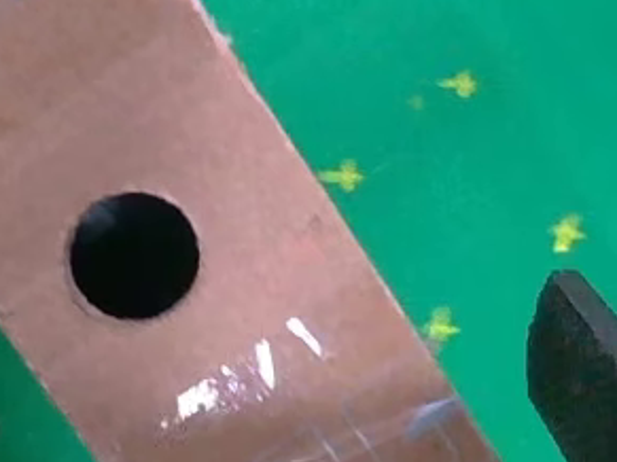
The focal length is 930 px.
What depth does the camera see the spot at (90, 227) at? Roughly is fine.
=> 0.13 meters
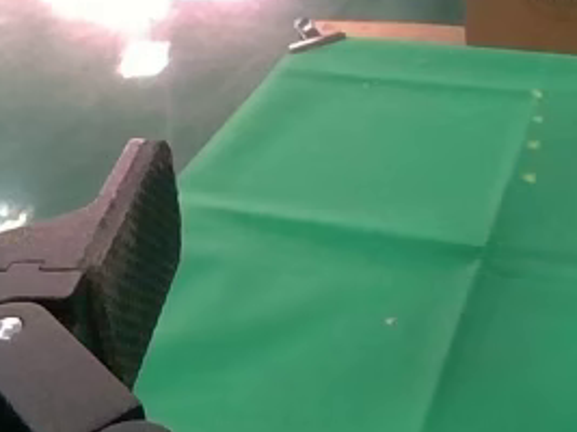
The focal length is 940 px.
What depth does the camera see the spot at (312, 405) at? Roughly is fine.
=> 0.69 meters
